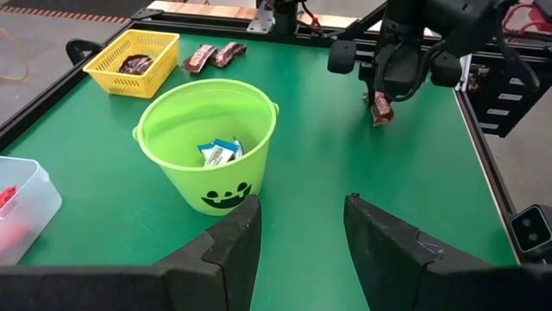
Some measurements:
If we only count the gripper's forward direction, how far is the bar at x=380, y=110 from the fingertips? Around 34.8cm to go.
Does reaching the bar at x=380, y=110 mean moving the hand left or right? Right.
